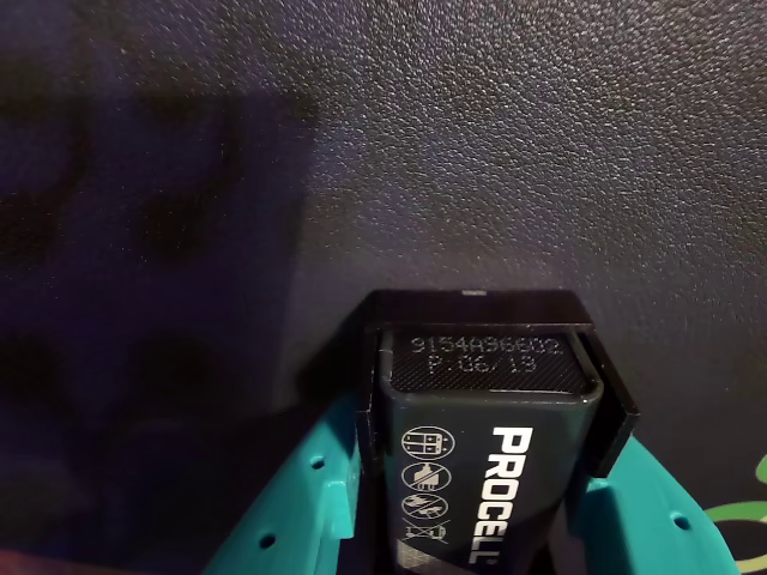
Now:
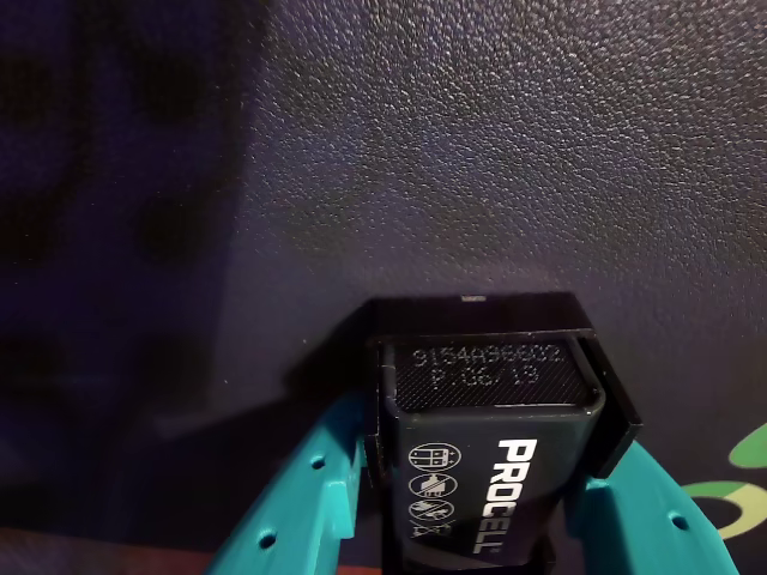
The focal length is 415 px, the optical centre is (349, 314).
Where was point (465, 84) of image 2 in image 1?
moved
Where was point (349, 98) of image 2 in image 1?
moved
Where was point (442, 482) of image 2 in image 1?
moved
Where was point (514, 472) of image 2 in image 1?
moved
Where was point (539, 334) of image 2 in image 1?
on the gripper
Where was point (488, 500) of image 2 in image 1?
moved
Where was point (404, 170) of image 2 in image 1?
moved
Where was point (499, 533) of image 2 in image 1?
on the gripper
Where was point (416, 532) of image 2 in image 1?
on the gripper
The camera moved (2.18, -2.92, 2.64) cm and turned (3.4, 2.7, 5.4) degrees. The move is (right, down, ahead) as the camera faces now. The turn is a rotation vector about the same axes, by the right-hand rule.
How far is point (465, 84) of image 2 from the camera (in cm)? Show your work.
Match in image 1: it moved, so can't triangulate
Depth by eye ≈ 8.1 cm
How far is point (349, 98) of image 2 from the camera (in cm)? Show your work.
Match in image 1: it moved, so can't triangulate
Depth by eye ≈ 8.4 cm
